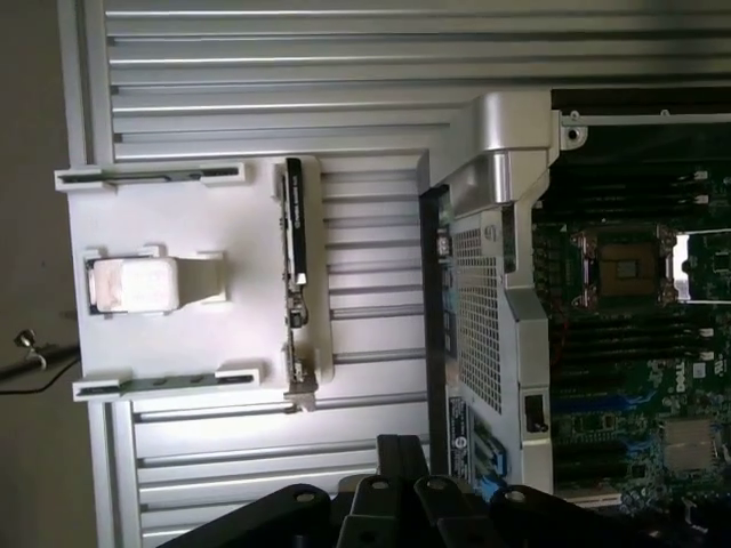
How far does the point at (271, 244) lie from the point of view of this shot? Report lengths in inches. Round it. Maybe 15 inches.
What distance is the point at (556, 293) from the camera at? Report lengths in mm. 384 millimetres, roughly.
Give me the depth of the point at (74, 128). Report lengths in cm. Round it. About 37 centimetres from the camera.
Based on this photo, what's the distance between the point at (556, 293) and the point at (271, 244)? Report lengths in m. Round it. roughly 0.25 metres
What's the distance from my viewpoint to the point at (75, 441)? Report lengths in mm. I'd estimate 1227 millimetres.
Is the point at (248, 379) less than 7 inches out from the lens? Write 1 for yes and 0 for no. 0
